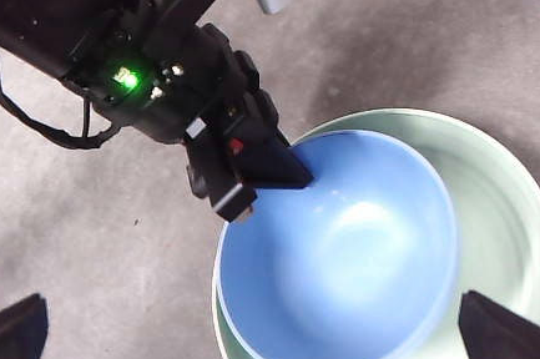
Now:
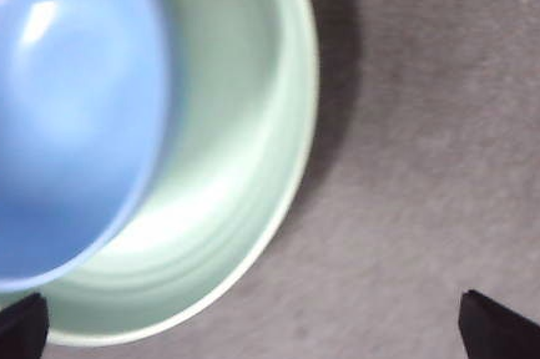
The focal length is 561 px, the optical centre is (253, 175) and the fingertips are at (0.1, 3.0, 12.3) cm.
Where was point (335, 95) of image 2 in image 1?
out of view
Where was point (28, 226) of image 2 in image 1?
[305, 347]
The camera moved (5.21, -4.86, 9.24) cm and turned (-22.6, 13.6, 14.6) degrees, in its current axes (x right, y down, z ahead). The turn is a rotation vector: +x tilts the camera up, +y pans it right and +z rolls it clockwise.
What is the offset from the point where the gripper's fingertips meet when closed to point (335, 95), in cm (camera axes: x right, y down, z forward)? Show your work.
Same point in image 1: out of view, so can't triangulate
Depth by eye ~ 21.8 cm
Right of the camera = (x - centre x) * depth / focal length = (335 - 253) * 21.8 / 561 = 3.2 cm
Down from the camera = (y - centre y) * depth / focal length = (95 - 175) * 21.8 / 561 = -3.1 cm
From the fingertips = (right, down, depth) - fingertips = (3.2, -3.1, 21.8) - (0.1, 3.0, 12.3) = (3.1, -6.1, 9.5) cm
Between the fingers? no
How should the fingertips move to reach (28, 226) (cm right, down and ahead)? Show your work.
Same point in image 1: (305, 347)
Lens distortion: small
With the camera's turn undone = (305, 347) rotated by (22.6, -13.6, -14.6) degrees = (184, 121)
Shift in x = 184 - 28 = 156 px
Pixels from centre = 184 - 253 = -69 px
Depth = (focal length * move right - pixels from centre * move ahead) / shift = (561 * 5.21 - (-69) * 9.24) / 156 = (2922.81 - (-637.56)) / 156 = 3560.37 / 156 = 22.8 cm
Right of the camera = (x - centre x) * depth / focal length = (28 - 253) * 22.8 / 561 = -9.1 cm
Down from the camera = (y - centre y) * depth / focal length = (226 - 175) * 22.8 / 561 = 2.1 cm
From the fingertips = (right, down, depth) - fingertips = (-9.1, 2.1, 22.8) - (0.1, 3.0, 12.3) = (-9.2, -0.9, 10.5) cm
Between the fingers? no
